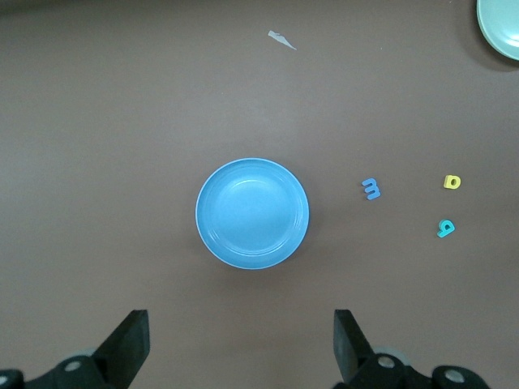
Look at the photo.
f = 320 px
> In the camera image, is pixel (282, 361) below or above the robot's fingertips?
Below.
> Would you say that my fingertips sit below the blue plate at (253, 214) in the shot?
Yes.
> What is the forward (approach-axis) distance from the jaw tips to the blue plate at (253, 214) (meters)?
About 0.404m.
